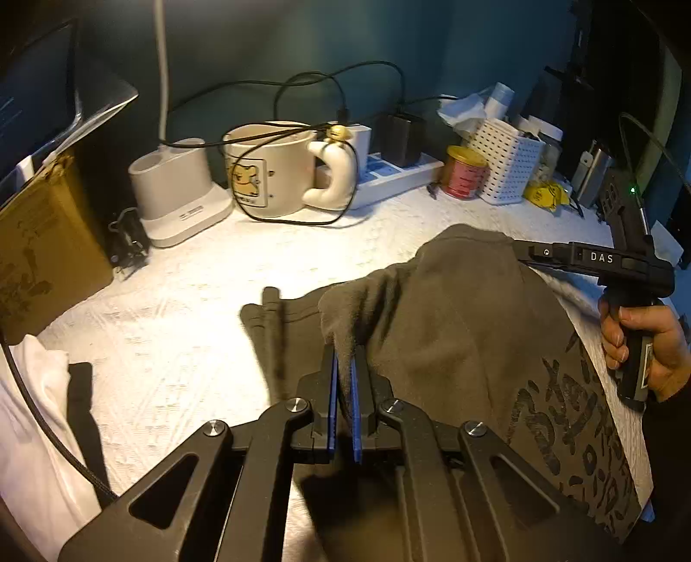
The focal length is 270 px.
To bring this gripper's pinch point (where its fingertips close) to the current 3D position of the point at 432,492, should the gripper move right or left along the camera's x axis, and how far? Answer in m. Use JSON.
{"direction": "right", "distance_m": 0.019}

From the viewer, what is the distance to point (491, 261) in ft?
0.644

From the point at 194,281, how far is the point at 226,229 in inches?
2.77

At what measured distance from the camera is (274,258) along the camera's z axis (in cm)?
22.3

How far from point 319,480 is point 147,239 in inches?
10.04

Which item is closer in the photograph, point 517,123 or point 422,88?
point 422,88

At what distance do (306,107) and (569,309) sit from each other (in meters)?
0.369

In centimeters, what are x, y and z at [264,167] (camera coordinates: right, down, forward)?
(-7.3, -10.9, 22.1)

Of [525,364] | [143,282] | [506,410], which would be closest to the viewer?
[506,410]

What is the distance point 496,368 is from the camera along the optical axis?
135 mm

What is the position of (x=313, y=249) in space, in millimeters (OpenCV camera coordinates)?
(-27, -33, 235)

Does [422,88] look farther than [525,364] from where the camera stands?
Yes

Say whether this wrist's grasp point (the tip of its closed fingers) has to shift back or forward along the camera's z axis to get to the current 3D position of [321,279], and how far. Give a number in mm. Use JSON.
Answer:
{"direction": "forward", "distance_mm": 82}

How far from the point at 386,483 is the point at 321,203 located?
243 mm

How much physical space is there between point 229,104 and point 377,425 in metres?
0.324

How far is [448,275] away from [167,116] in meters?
0.313

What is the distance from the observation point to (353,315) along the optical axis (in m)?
0.141

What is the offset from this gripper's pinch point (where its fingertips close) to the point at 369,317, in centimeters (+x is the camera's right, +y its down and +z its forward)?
(1.5, -1.7, 1.8)

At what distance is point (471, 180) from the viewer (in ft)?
1.010

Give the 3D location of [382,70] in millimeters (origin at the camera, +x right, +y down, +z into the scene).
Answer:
(44, -245, 227)

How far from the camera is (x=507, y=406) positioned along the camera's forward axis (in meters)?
0.120

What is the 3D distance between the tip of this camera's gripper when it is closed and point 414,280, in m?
0.078

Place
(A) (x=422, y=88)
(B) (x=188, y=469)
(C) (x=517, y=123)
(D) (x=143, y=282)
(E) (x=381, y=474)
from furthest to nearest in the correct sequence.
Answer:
(C) (x=517, y=123), (A) (x=422, y=88), (D) (x=143, y=282), (E) (x=381, y=474), (B) (x=188, y=469)

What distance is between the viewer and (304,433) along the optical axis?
6.9cm

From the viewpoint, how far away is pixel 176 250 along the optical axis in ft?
0.709

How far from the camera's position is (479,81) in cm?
25.4

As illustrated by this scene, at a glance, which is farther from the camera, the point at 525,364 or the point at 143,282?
the point at 143,282
